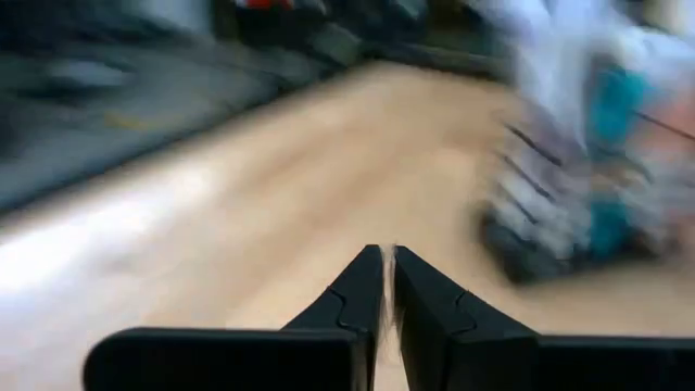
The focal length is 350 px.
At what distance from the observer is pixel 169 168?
42.6 centimetres

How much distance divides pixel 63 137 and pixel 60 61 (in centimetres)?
119.7

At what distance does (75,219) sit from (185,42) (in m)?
4.361

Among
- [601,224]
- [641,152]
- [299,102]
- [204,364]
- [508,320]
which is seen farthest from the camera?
[299,102]

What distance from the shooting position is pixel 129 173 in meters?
0.412

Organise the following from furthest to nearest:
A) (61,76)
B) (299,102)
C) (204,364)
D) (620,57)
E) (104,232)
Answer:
(61,76) > (299,102) > (104,232) > (620,57) > (204,364)

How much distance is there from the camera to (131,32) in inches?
140.73

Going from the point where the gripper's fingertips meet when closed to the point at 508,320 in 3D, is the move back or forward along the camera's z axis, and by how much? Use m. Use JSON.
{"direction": "back", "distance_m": 0.047}

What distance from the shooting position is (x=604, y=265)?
0.297m

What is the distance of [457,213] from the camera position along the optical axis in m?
0.363

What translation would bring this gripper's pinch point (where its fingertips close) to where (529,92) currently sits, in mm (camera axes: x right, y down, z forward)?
(96, -82, 99)

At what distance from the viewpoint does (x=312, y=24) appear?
231.0 cm

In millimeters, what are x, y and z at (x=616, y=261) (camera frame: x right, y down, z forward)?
(227, 53, 298)

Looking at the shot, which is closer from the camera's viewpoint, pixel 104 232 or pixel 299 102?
pixel 104 232

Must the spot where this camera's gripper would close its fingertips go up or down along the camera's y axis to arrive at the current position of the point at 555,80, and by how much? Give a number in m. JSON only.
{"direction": "up", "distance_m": 0.087}

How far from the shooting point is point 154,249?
30.5 cm

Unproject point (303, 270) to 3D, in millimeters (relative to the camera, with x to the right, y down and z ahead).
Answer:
(-39, 59, 290)

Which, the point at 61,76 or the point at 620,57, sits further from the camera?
the point at 61,76

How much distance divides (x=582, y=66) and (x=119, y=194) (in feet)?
1.391

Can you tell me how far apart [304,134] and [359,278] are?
0.461m

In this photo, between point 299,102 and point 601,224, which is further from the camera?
point 299,102

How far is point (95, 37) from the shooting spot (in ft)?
10.770

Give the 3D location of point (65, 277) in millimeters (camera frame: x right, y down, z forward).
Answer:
(-226, 62, 276)

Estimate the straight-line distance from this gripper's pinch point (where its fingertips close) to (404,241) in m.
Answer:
0.219

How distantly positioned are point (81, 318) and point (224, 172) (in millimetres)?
215

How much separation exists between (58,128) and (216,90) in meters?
1.273

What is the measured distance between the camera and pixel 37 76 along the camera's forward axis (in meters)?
2.956
